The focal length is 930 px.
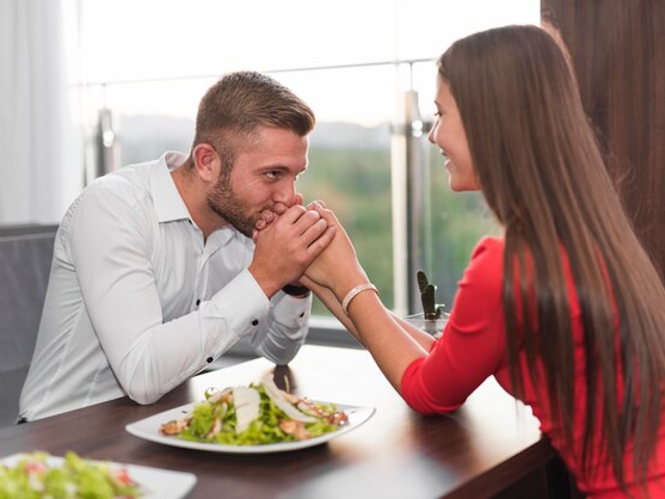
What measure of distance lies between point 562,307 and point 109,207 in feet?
3.29

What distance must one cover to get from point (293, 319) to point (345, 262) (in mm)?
297

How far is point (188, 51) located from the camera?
12.7 feet

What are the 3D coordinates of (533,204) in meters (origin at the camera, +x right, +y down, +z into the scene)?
(0.27, -0.06, 1.24)

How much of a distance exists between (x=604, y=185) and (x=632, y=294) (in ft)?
0.54

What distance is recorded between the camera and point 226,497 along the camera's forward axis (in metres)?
1.12

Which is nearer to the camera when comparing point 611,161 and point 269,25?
point 611,161

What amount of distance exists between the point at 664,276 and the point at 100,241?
1128 mm

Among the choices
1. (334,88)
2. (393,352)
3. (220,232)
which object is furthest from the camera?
(334,88)

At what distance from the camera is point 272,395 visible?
4.47ft

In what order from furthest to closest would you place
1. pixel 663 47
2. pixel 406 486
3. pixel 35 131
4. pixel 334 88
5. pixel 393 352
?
pixel 35 131 > pixel 334 88 > pixel 663 47 > pixel 393 352 > pixel 406 486

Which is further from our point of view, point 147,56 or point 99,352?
point 147,56

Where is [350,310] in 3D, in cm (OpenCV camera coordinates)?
(3, 11, 161)

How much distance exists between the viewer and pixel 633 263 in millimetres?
1261

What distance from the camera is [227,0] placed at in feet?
12.2

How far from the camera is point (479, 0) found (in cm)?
306

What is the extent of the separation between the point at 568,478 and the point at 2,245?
147 centimetres

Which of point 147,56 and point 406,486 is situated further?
point 147,56

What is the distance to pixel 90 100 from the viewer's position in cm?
426

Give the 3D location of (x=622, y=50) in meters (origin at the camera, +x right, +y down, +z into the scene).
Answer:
(0.59, -0.40, 1.87)

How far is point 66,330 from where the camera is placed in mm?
2021

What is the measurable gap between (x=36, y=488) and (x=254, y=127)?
1.11 metres

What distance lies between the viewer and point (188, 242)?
2.04 meters
